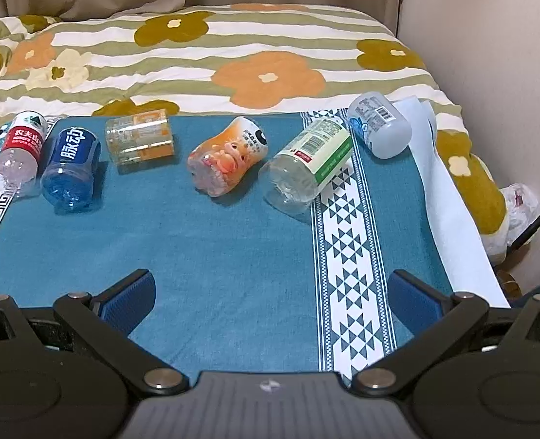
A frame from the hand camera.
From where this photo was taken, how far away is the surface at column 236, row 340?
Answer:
30.7 cm
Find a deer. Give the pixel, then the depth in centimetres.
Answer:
not in view
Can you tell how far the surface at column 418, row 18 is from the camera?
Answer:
113.8 cm
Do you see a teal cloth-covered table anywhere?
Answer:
yes
